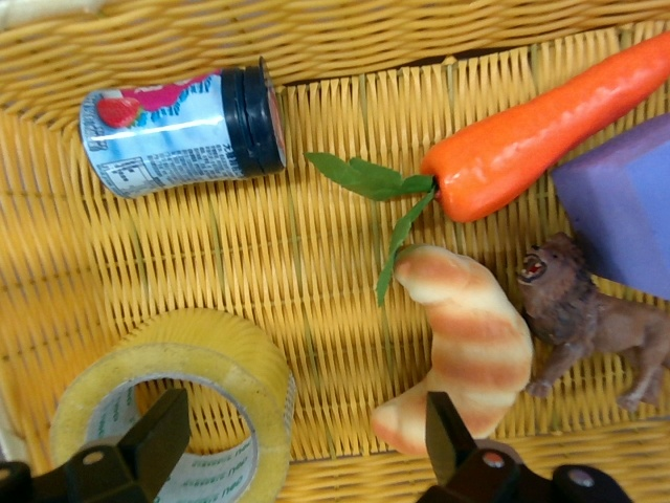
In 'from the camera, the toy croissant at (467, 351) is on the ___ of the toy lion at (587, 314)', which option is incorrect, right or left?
right

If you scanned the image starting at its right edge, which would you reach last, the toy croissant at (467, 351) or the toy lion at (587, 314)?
the toy croissant

